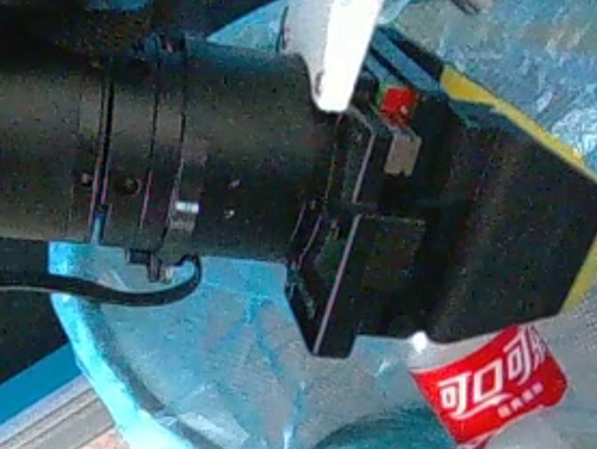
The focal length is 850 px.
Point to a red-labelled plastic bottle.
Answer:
(490, 389)

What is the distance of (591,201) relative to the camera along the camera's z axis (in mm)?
226

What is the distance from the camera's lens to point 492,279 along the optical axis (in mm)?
227

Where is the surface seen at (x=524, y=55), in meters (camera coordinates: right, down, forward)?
(0.094, -0.070, 0.380)

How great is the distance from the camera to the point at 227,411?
0.718 ft

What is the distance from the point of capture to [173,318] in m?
0.27

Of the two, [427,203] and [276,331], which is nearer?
[427,203]

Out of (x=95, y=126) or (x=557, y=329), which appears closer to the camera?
(x=95, y=126)

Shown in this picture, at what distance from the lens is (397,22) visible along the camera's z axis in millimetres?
377

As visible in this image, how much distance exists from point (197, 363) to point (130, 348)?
0.066 feet

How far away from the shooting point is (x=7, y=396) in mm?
613

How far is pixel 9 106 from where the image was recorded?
7.47 inches

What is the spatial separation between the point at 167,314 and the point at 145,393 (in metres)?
0.04

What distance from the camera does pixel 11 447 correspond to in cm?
57.7

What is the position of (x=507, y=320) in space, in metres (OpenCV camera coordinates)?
(0.056, 0.027, 0.235)

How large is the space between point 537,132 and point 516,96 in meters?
0.15

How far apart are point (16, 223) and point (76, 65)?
0.04 metres

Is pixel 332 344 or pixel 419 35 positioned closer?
pixel 332 344
